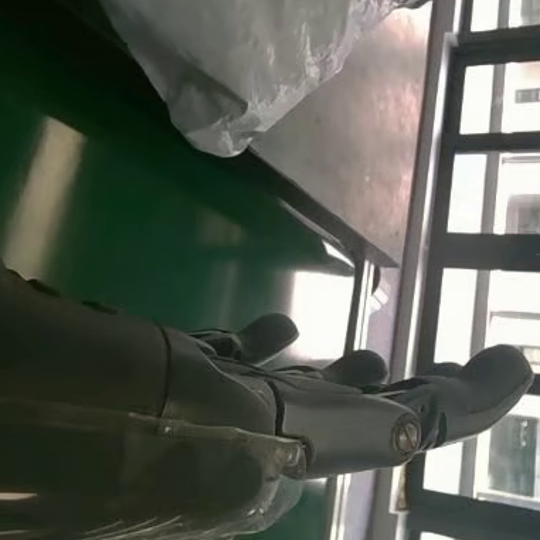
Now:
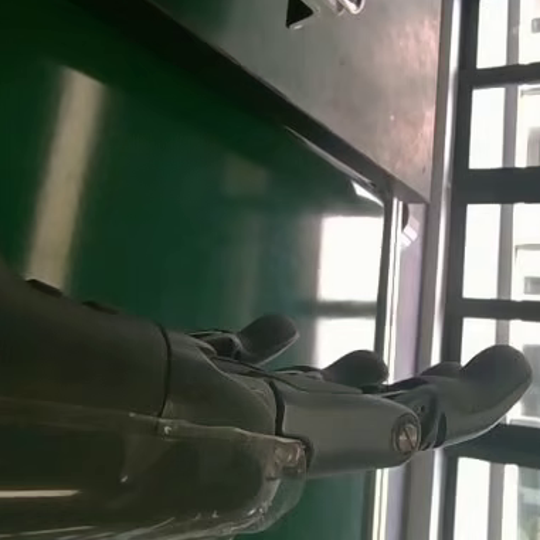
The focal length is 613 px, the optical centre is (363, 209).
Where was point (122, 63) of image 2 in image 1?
[92, 109]
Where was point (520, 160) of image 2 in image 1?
[499, 227]
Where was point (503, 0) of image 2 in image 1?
[489, 70]
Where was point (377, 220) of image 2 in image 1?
[348, 280]
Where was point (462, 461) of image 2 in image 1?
[425, 534]
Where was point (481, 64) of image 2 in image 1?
[464, 130]
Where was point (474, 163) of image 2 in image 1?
[452, 227]
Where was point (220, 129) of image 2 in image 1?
[189, 181]
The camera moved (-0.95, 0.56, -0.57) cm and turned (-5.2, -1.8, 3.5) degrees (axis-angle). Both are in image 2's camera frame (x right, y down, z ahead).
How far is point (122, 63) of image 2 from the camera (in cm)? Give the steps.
In image 1: (92, 109)
Lens distortion: small
With the camera's turn undone = (92, 109) rotated by (5.2, 1.8, -3.5) degrees = (103, 69)
Shift in x = 103 − 122 = -19 px
Pixels from centre = 103 − 363 = -260 px
Depth = (focal length × move right − pixels from centre × move ahead) / shift = (613 × (-0.95) − (-260) × (-0.57)) / (-19) = (-582.35 − 148.2) / (-19) = -730.55 / (-19) = 38.4 cm
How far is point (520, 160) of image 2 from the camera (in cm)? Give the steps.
In image 1: (499, 227)
Lens distortion: small
With the camera's turn undone = (499, 227) rotated by (5.2, 1.8, -3.5) degrees = (519, 162)
Shift in y = 162 − 160 = 2 px, too small to triangulate
Estimated depth ≈ 295.4 cm
